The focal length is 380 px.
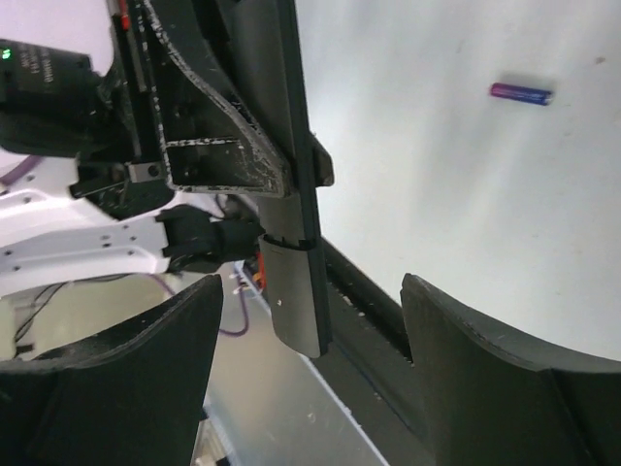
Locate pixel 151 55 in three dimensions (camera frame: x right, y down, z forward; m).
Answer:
(-0.077, -0.085, 0.178)

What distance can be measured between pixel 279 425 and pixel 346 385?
0.198 meters

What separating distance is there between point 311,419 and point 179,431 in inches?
18.16

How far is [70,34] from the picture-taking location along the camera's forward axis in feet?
1.870

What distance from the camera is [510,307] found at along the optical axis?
29.7cm

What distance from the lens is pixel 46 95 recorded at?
219mm

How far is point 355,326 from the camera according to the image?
0.434 meters

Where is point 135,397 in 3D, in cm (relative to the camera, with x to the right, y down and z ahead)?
(-3.6, 3.3, 7.6)

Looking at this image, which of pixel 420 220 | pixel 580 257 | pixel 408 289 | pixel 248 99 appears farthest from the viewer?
pixel 420 220

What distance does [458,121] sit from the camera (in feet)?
1.045

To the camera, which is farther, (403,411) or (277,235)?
(403,411)

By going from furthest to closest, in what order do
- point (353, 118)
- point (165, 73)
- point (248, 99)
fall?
1. point (353, 118)
2. point (165, 73)
3. point (248, 99)

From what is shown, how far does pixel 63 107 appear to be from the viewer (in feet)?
0.740

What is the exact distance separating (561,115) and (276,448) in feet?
1.931

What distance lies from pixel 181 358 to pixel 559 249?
10.53 inches

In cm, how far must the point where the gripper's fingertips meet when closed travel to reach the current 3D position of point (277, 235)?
3.5

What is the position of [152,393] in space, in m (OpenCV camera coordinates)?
(-0.036, 0.035, 0.084)

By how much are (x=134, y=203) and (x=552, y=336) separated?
0.339m

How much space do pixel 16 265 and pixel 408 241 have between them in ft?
1.311

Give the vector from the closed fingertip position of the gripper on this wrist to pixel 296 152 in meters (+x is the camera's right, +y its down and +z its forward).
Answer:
(-0.006, -0.050, 0.002)

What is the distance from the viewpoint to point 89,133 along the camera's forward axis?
241 millimetres

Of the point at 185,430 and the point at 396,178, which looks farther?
the point at 396,178

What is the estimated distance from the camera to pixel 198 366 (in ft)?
0.379

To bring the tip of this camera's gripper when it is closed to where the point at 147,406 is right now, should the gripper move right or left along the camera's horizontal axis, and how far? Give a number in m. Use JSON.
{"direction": "left", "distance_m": 0.035}

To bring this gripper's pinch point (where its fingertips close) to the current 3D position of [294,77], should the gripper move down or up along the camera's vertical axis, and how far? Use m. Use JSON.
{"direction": "up", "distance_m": 0.077}

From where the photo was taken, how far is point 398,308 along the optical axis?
0.393m

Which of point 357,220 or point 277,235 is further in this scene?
point 357,220
